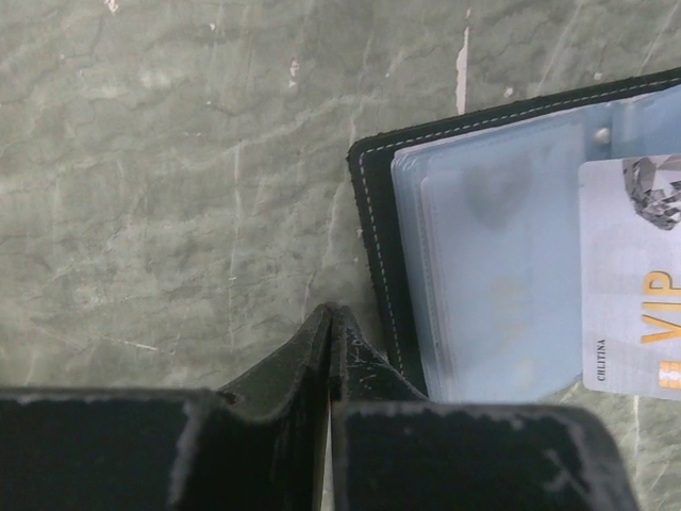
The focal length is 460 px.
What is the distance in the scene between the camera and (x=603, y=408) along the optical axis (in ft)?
0.604

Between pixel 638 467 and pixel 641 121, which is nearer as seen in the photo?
pixel 641 121

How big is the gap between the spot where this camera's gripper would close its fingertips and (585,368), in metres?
0.092

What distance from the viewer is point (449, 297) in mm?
137

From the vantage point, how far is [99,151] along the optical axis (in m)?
0.126

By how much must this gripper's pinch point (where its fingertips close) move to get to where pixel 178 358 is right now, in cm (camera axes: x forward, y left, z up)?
(0.1, 5.1, -1.5)

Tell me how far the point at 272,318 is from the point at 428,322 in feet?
0.164

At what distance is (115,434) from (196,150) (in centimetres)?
10.8

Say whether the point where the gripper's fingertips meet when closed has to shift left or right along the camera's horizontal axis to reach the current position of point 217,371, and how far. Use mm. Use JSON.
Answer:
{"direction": "left", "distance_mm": 39}

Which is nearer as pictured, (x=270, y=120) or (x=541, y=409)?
(x=541, y=409)

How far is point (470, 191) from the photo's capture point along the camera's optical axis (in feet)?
0.417

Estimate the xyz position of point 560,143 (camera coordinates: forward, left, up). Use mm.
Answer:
(130, -63, 32)

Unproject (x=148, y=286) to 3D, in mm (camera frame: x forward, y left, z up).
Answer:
(141, 58, -10)

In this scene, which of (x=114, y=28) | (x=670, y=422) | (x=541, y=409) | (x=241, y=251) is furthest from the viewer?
(x=670, y=422)

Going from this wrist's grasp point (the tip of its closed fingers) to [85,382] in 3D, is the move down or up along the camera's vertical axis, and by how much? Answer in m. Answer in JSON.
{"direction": "down", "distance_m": 0.023}

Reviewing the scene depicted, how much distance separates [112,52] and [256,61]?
0.120 feet

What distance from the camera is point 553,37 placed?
0.132m

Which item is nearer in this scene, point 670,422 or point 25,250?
point 25,250

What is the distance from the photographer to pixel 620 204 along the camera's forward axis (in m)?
0.132

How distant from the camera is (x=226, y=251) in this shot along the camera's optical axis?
0.461 feet

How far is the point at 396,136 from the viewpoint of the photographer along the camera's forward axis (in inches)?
5.23

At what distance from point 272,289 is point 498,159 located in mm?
78

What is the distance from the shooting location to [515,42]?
0.131 meters

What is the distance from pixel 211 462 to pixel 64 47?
4.80 inches

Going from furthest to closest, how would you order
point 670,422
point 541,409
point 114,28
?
point 670,422, point 114,28, point 541,409

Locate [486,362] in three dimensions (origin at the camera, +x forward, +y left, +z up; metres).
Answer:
(0.147, -0.047, -0.035)

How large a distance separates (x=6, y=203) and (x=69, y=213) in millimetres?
16
